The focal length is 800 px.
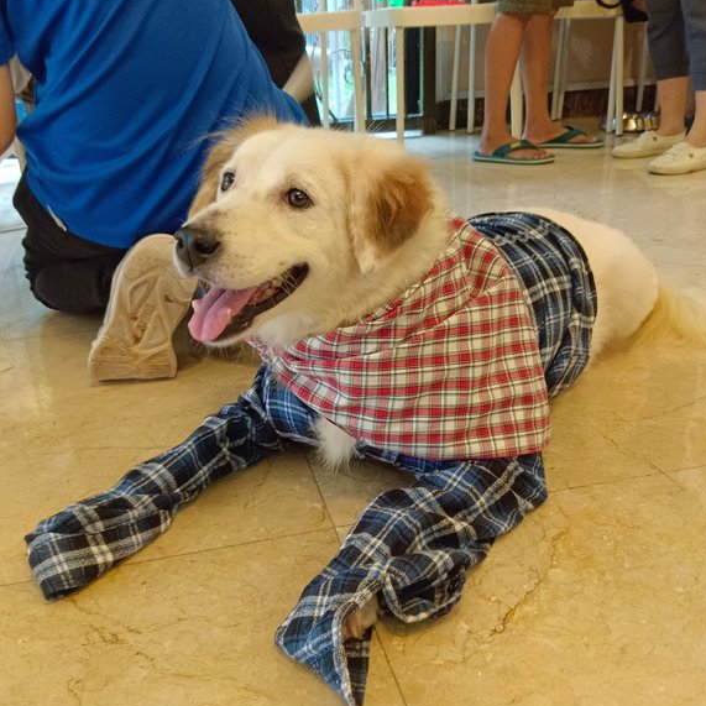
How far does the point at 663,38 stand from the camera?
3.52 meters

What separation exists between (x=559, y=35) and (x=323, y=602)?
194 inches

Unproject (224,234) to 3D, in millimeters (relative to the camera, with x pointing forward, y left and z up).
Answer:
(1099, 178, 164)

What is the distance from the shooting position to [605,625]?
38.5 inches

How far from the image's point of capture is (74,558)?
3.49 feet

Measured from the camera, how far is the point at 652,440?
139 centimetres

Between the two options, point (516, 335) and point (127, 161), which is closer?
point (516, 335)

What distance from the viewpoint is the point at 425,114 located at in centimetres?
497

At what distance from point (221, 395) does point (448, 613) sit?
30.8 inches

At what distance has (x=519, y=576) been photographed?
1.07m

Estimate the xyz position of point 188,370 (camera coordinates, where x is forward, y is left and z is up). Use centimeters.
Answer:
(177, 37, -4)

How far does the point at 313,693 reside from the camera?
2.94ft

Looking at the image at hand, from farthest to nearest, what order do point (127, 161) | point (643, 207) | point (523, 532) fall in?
point (643, 207)
point (127, 161)
point (523, 532)

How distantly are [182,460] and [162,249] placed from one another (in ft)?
1.88

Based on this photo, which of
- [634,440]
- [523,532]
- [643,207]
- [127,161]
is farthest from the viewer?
[643,207]

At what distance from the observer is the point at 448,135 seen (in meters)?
4.88

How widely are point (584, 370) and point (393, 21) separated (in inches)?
99.5

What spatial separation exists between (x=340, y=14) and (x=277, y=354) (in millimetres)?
2578

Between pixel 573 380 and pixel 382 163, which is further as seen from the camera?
pixel 573 380

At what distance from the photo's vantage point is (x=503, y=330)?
4.08 ft

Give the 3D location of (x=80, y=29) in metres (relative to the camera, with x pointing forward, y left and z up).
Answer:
(1.55, 0.53, 0.64)

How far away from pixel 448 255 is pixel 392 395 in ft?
0.77
